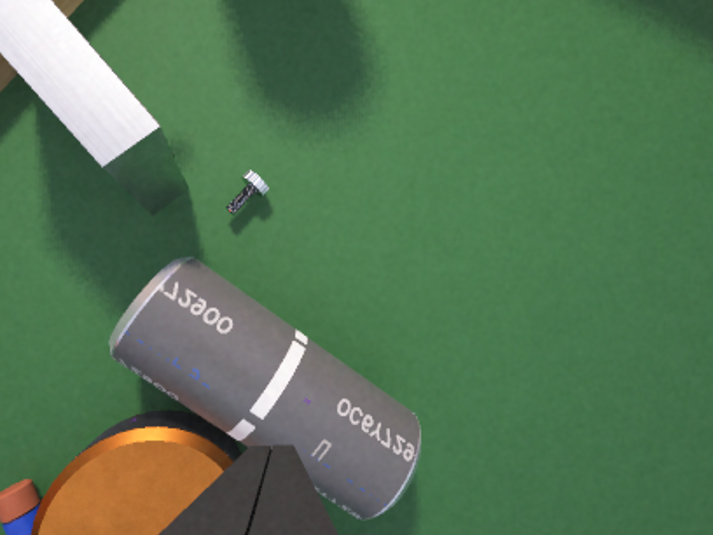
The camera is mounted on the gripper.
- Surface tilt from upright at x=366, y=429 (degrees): 69
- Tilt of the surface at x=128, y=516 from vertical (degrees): 90
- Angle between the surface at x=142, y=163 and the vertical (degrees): 0
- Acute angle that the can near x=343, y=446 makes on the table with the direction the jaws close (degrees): 36
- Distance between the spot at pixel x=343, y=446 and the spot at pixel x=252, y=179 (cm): 12.9
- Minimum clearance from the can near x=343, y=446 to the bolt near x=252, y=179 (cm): 3.2
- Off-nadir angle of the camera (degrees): 17
